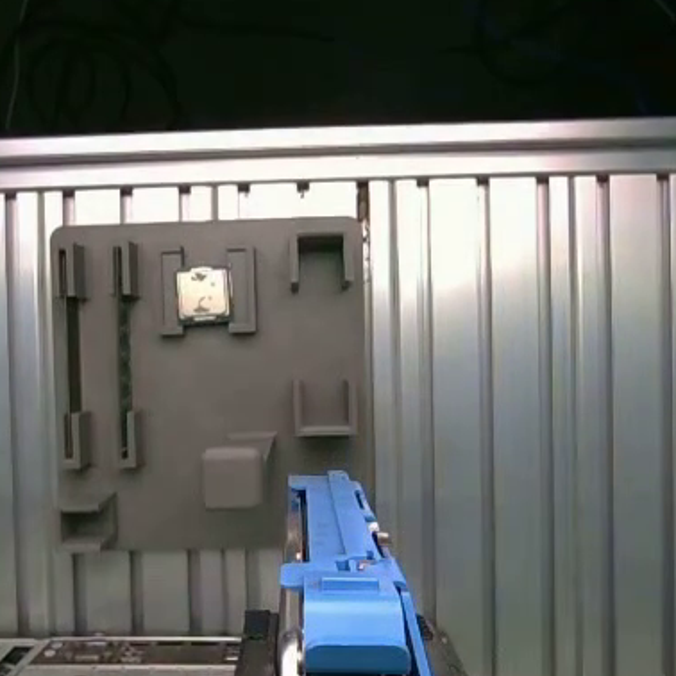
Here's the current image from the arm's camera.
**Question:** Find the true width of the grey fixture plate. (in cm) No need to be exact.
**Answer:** Roughly 20 cm.

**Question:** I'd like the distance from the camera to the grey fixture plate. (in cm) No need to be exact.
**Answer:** Roughly 47 cm.

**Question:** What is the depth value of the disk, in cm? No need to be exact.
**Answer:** Roughly 12 cm.

